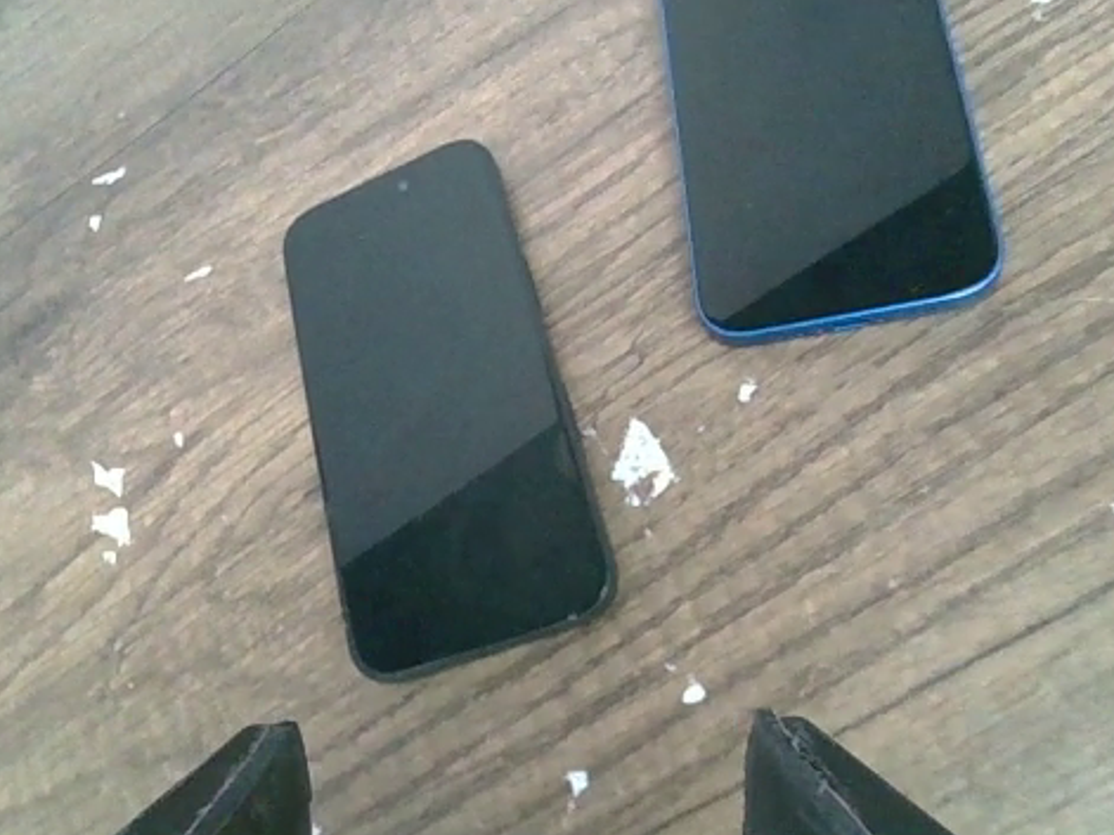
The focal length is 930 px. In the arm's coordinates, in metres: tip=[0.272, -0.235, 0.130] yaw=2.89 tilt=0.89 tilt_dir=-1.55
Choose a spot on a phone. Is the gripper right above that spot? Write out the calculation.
Phone: pixel (471, 549)
Where the gripper would land: (706, 809)
Gap right in the picture ≈ -0.052 m
Gap up in the picture ≈ 0.061 m
Picture right, in the arm's axes = (cos(yaw), sin(yaw)) = (cos(2.89), sin(2.89)) = (-0.969, 0.249)
Picture up, in the arm's axes = (-sin(yaw), cos(yaw)) = (-0.249, -0.969)
Move = gap right * picture right + gap up * picture up = -0.052 * (-0.969, 0.249) + 0.061 * (-0.249, -0.969) = (0.035, -0.072) m
Goal = tip + move = (0.272, -0.235) + (0.035, -0.072) = (0.307, -0.307) m
Length of the move = sqrt(0.035^2 + (-0.072)^2) = 0.080 m
Lined up (within 0.02 m)? 0.080 >= 0.02, so no
